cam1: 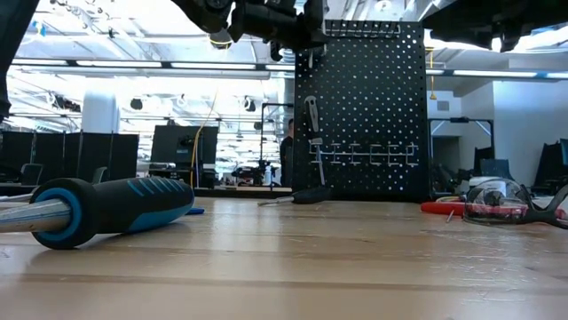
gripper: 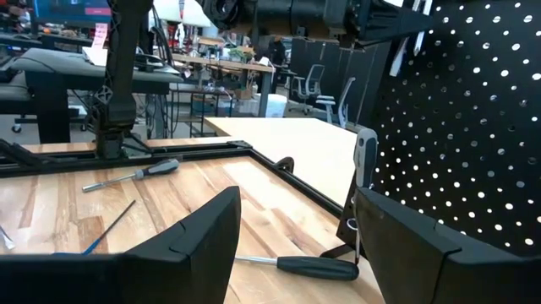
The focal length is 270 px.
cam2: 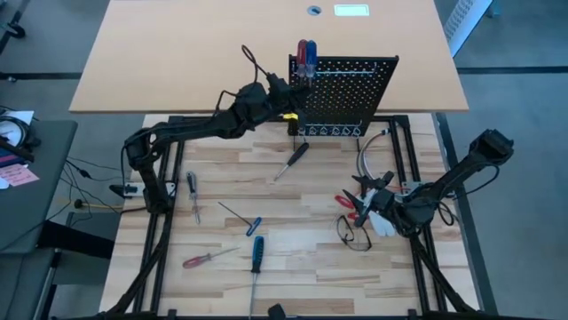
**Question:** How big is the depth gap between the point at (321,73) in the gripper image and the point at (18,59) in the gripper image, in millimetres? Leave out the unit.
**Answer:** 4360

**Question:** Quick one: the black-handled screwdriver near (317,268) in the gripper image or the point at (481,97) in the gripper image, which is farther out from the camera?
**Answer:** black-handled screwdriver near (317,268) in the gripper image

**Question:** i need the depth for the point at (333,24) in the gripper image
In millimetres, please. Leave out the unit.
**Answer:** 289

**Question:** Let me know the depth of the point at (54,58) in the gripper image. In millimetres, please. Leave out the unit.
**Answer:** 920

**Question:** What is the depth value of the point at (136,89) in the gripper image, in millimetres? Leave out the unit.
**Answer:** 918

